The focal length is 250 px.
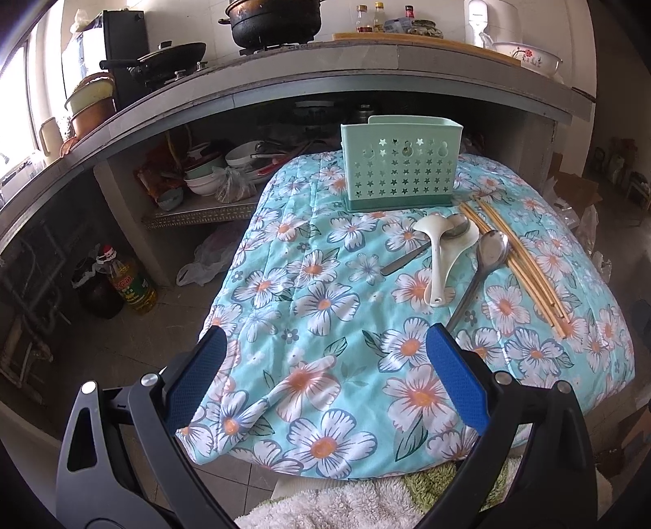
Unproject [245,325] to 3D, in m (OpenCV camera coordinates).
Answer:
(-0.085, 0.070, 0.245)

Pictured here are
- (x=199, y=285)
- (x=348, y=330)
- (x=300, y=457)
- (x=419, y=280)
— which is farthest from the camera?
(x=199, y=285)

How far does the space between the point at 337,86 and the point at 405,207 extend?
0.31 m

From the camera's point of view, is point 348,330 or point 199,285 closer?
point 348,330

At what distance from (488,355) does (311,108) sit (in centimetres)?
90.4

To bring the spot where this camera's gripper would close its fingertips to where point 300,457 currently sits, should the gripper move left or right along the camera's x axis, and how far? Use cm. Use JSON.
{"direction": "left", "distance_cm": 2.1}

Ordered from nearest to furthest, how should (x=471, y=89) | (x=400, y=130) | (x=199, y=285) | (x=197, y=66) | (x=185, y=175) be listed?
(x=400, y=130) → (x=471, y=89) → (x=197, y=66) → (x=185, y=175) → (x=199, y=285)

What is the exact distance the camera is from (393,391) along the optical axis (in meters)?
0.18

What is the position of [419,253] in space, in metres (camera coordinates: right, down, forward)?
(0.119, -0.007, 0.308)

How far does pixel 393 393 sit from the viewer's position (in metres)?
0.18

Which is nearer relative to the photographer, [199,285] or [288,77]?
[288,77]

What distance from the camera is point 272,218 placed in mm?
391

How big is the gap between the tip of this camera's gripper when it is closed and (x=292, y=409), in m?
0.10

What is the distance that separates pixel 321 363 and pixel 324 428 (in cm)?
5.9

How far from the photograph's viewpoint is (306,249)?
1.102ft

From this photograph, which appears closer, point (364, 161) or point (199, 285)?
point (364, 161)

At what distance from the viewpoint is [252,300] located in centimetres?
28.2

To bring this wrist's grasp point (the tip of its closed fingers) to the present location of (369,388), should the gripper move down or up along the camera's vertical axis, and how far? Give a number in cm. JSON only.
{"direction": "down", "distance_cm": 7.2}

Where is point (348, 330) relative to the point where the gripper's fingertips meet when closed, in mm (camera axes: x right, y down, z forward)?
(21, 34, 104)

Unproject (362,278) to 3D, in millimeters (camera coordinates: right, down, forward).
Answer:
(41, 22, 285)

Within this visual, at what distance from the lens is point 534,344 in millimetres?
182

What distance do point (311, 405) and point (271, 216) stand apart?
298mm

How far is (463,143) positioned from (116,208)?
4.133 feet

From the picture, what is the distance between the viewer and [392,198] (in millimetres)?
381

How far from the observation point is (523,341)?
189mm

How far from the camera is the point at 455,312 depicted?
0.23m

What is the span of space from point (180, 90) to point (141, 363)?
93.2cm
